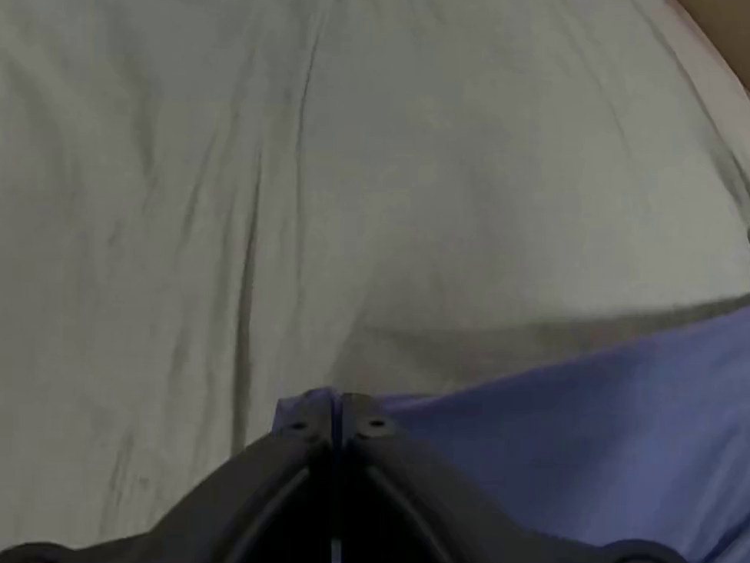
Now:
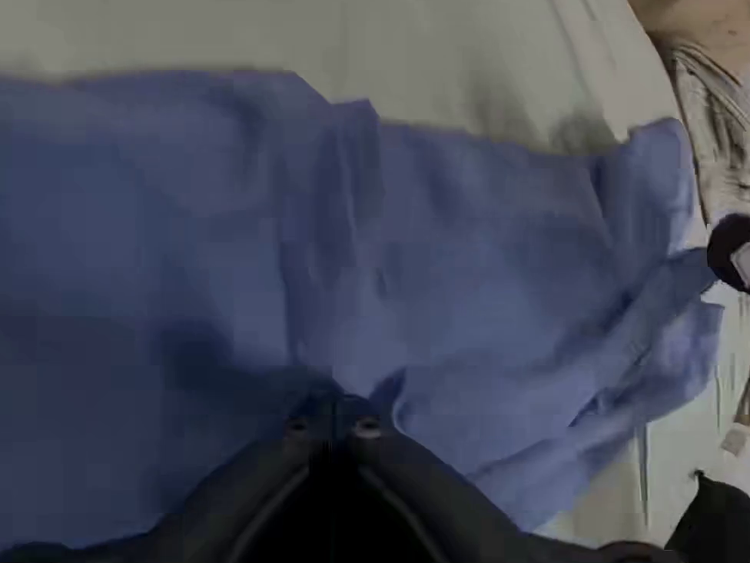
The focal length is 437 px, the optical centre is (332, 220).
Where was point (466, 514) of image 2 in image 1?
on the gripper
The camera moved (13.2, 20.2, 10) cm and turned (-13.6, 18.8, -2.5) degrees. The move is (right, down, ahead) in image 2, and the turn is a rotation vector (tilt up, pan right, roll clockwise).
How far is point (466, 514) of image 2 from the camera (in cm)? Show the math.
Match in image 1: it moves with the camera, so can't triangulate
Depth by eye ≈ 5.8 cm
